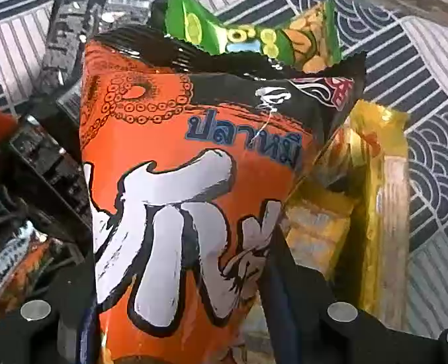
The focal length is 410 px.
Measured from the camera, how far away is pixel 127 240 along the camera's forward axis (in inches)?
3.46

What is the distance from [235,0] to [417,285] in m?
0.24

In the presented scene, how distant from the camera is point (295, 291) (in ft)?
0.30

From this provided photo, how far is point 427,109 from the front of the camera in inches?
11.19

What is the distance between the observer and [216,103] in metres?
0.10

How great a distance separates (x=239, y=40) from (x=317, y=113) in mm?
128

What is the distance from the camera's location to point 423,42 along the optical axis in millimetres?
289

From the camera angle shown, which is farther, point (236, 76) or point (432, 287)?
point (432, 287)

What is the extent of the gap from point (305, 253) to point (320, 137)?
12.2 centimetres

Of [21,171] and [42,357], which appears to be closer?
[42,357]

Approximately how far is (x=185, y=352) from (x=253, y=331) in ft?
0.41

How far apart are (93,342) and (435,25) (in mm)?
338

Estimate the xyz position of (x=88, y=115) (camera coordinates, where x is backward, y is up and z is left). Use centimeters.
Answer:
(-11.6, 1.9, 4.0)

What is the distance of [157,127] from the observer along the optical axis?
0.332ft

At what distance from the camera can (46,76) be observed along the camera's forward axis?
0.24 meters

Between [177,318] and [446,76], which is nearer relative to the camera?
[177,318]

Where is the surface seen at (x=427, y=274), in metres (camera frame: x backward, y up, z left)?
(-0.252, -0.066, -0.140)

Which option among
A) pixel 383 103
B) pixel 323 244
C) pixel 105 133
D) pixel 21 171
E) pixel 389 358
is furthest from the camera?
pixel 383 103

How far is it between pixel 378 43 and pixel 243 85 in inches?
8.78

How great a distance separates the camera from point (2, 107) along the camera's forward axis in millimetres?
252

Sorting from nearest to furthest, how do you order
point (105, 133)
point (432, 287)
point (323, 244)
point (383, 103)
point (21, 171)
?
point (105, 133)
point (21, 171)
point (323, 244)
point (432, 287)
point (383, 103)

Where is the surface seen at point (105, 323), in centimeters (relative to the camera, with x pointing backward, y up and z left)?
(-8.1, -3.1, 2.5)

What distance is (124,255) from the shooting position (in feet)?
0.28
